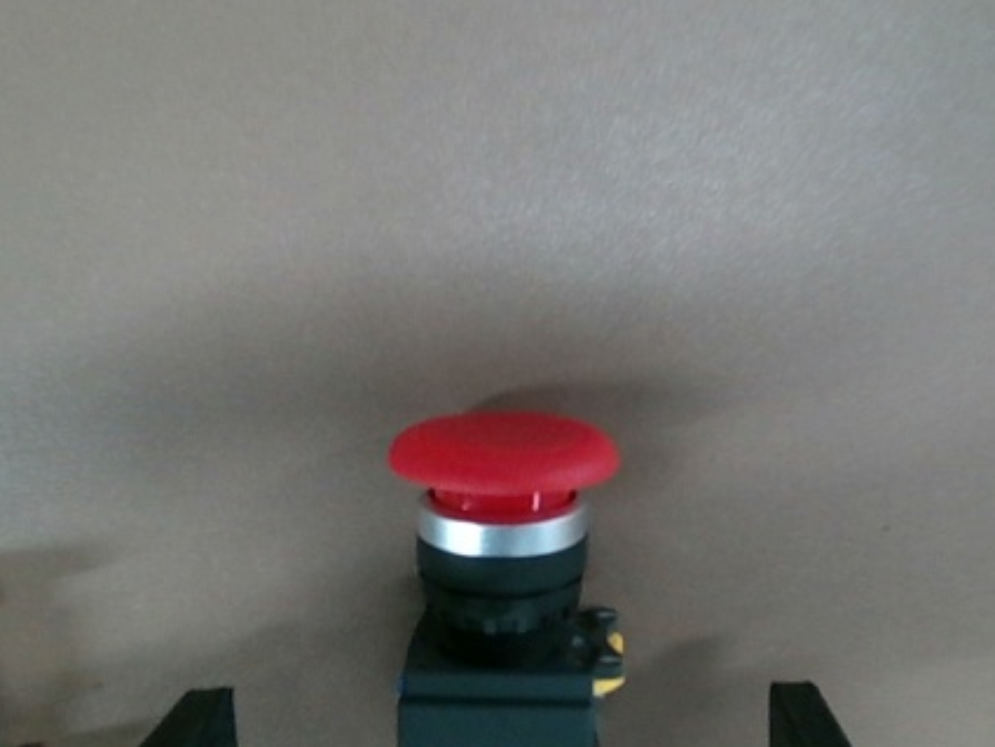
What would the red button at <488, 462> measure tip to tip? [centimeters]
3.8 centimeters
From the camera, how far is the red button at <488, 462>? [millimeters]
149 millimeters
